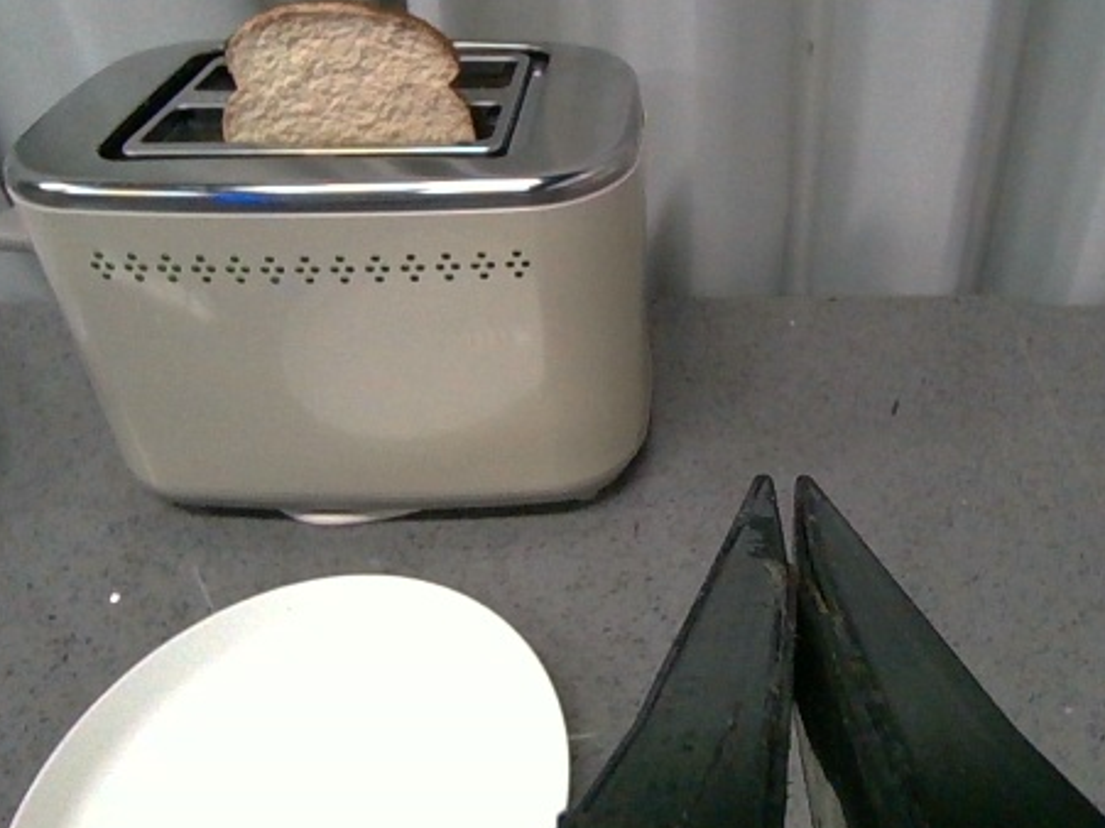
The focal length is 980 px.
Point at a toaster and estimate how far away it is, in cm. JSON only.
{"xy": [336, 285], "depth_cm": 37.6}
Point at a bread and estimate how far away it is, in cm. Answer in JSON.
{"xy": [351, 79], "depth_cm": 39.1}
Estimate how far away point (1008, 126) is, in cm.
61.3
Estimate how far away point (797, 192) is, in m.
0.65
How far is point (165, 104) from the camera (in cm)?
42.8
